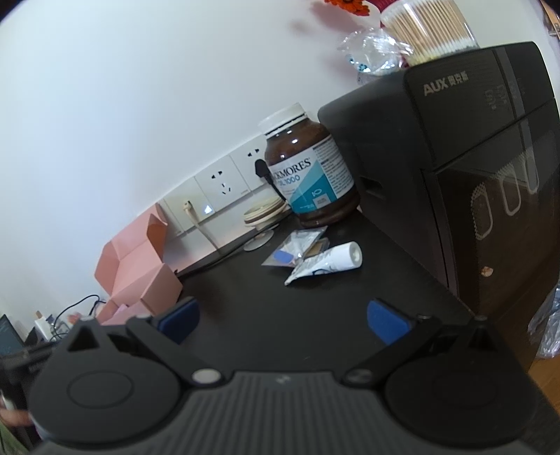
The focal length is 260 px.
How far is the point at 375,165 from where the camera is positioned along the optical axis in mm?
300

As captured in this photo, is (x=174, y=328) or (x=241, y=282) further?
(x=241, y=282)

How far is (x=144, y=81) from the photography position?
1.369 feet

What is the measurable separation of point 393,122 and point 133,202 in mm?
527

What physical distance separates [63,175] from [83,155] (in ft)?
0.30

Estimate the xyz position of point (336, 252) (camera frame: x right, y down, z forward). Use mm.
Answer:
(50, 13, 234)

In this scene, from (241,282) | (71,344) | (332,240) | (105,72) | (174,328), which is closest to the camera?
(71,344)

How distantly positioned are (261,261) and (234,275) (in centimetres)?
4.6

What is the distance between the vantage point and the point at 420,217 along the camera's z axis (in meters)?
0.25

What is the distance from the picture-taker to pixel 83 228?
1.705 feet

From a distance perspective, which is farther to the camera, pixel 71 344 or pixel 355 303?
pixel 355 303

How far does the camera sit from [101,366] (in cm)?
4.7

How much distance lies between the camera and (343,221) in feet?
1.09

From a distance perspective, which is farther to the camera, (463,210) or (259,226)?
(259,226)

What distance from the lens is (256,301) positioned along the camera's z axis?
0.919 ft

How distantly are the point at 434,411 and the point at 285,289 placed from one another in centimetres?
23.8

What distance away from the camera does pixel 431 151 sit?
179mm

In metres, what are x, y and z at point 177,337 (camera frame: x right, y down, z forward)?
(-0.044, 0.042, 0.098)

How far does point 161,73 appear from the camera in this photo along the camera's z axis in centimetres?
41.5

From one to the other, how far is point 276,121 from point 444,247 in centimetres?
24.7

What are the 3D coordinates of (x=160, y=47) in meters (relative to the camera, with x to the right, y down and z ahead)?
(-0.256, -0.402, 0.392)

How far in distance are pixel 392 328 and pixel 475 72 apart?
0.792 ft

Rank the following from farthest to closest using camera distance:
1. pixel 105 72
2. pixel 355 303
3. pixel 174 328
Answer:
1. pixel 105 72
2. pixel 355 303
3. pixel 174 328
